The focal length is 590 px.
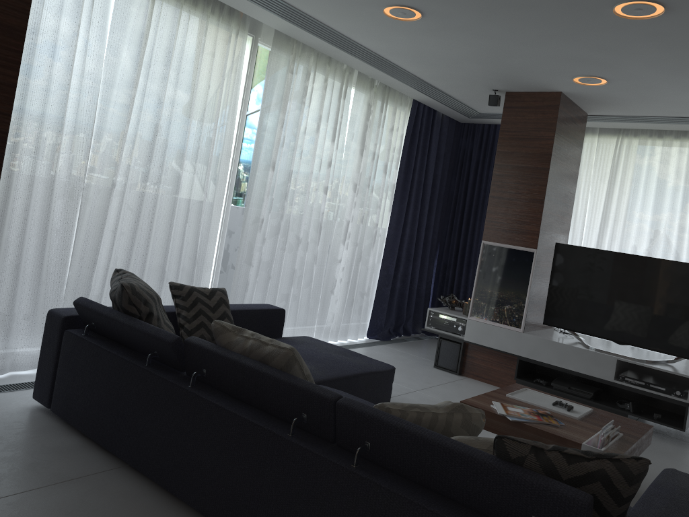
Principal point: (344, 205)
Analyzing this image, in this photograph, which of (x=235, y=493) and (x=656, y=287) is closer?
(x=235, y=493)

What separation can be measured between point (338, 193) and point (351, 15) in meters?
1.92

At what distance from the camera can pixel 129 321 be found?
2.67 metres

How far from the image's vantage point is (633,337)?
15.1ft

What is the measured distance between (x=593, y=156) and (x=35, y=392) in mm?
5493

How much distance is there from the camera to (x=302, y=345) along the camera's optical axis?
3.98 metres

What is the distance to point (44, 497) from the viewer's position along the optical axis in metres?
2.20

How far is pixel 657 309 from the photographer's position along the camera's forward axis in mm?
4524

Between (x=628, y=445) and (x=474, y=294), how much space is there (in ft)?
7.86

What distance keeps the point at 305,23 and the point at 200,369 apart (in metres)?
2.77

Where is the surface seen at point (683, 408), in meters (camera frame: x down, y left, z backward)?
(1.56, -2.61, -4.57)

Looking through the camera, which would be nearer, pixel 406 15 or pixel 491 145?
pixel 406 15

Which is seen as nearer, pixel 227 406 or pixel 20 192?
pixel 227 406

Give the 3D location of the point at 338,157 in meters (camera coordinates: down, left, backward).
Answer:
(-0.44, 0.05, -5.46)

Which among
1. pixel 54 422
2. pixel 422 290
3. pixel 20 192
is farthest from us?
pixel 422 290

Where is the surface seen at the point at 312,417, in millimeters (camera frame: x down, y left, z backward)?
(731, 110, -2053)

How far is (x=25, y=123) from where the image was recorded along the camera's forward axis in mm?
3360

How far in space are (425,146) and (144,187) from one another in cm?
347

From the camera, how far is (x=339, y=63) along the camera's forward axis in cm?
532

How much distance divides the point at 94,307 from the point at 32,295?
864 mm

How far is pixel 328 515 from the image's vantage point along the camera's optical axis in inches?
73.4

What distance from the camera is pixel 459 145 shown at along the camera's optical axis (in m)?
7.10

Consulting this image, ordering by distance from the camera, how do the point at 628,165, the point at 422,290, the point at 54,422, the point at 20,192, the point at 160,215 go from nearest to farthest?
the point at 54,422
the point at 20,192
the point at 160,215
the point at 628,165
the point at 422,290
